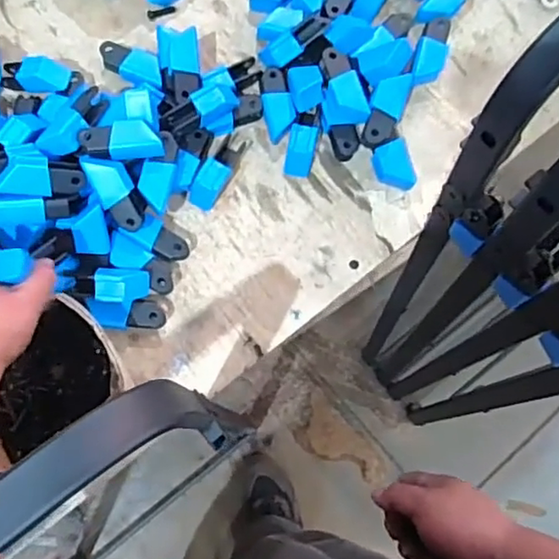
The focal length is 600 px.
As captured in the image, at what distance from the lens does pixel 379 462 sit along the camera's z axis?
4.651ft

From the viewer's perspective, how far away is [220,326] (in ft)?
2.147

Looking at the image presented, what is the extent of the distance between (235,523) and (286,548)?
42.8 cm

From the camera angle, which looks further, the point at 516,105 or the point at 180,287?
the point at 180,287

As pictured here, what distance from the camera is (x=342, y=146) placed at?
689 mm

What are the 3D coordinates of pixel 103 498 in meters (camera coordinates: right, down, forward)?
(-0.397, 0.486, 1.345)

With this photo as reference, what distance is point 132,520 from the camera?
134.7 centimetres

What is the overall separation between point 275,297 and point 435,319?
12.37 inches

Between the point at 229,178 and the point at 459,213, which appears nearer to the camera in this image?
the point at 459,213

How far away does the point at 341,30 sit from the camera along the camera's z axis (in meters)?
0.700

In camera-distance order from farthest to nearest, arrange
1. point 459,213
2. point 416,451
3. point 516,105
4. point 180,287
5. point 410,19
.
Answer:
point 416,451 > point 410,19 > point 180,287 > point 459,213 > point 516,105

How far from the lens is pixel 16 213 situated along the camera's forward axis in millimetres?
583

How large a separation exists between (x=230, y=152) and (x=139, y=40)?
189 mm

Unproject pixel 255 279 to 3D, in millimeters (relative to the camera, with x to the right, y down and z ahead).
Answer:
(-29, -2, 669)

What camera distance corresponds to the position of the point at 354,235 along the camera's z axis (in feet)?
2.258

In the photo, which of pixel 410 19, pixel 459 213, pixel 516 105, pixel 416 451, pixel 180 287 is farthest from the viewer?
pixel 416 451

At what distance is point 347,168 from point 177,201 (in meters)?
0.200

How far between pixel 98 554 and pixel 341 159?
108.2 cm

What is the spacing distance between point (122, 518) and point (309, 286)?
0.934 meters

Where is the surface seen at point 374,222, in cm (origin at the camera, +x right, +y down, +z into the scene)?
(10.5, -6.7, 69.4)

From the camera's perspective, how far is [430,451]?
1447 millimetres

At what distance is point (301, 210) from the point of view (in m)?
0.691

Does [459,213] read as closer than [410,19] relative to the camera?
Yes
